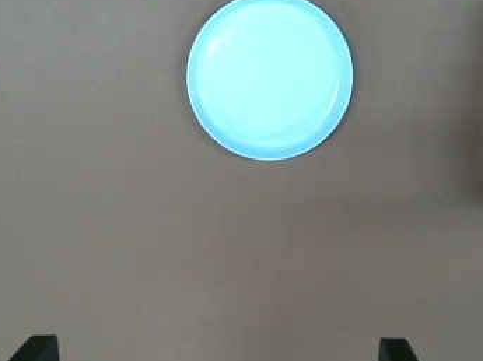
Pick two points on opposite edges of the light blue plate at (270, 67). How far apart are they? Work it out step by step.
True size ≈ 18.4 cm
Opposite edges: (186, 76), (352, 76)
Size in the image = 352 - 186 = 166 px
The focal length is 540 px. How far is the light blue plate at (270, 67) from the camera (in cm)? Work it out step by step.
Distance from the camera = focal length × true size / size in the image = 540 × 18.4 / 166 = 59.9 cm
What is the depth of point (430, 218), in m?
0.652
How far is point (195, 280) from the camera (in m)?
0.665
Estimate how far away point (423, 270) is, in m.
0.664
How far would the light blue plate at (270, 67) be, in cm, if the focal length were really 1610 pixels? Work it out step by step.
Distance from the camera = focal length × true size / size in the image = 1610 × 18.4 / 166 = 178.5 cm
